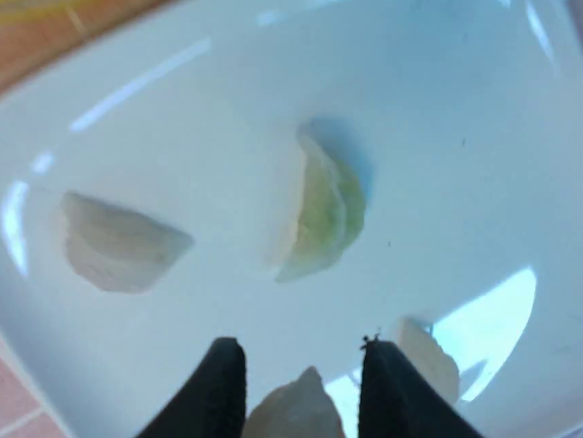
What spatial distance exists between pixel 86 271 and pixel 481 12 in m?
0.176

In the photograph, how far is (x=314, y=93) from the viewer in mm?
231

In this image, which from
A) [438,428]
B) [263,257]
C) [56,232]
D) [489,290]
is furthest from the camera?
[489,290]

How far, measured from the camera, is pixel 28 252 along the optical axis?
21.7cm

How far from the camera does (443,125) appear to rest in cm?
24.3

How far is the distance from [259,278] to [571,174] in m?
0.135

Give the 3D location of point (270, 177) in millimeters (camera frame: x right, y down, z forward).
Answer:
(-8, -16, 234)

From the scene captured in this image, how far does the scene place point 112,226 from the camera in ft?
0.733

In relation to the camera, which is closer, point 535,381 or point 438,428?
point 438,428

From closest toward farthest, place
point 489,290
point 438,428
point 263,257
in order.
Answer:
1. point 438,428
2. point 263,257
3. point 489,290

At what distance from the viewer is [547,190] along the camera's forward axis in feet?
0.843

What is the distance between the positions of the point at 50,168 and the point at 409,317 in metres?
0.152

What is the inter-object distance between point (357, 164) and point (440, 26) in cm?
6.0

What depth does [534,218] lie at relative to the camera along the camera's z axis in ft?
0.848

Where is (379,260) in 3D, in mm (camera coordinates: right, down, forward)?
(36, 17, 249)

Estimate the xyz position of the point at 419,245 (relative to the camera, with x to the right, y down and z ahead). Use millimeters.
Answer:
(52, 11, 251)

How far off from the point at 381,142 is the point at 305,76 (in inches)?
1.55

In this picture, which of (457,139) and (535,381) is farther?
(535,381)

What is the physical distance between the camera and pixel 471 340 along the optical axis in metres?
0.265

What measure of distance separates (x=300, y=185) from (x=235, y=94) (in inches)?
1.63

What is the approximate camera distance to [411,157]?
0.799 ft

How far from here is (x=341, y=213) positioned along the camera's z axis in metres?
0.229

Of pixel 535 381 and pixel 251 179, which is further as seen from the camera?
pixel 535 381
